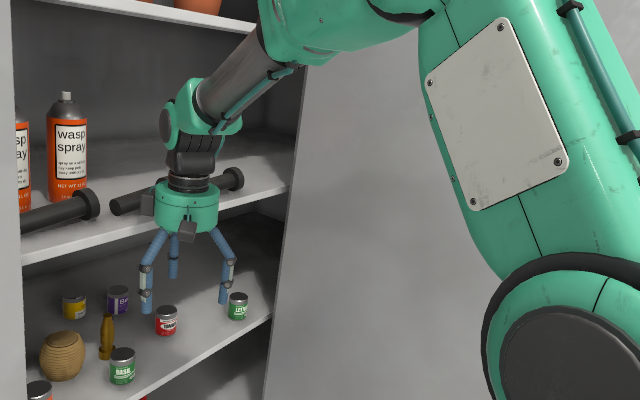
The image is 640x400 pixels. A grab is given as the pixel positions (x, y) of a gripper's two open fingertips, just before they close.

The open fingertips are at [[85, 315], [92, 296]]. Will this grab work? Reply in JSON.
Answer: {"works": false, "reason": "slips"}

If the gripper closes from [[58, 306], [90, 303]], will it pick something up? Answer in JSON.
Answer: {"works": true}

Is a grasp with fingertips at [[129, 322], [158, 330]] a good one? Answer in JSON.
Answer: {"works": false, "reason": "misses"}

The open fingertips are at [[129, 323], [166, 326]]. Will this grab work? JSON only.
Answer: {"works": false, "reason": "finger_hits_object"}

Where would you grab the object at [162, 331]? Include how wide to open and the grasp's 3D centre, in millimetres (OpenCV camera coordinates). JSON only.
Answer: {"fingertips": [[151, 322], [180, 321]], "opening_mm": 67, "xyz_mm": [-363, 287, 1141]}

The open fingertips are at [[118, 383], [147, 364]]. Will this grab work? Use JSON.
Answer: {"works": false, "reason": "slips"}

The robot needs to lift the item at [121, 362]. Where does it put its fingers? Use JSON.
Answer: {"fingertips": [[104, 368], [140, 365]]}

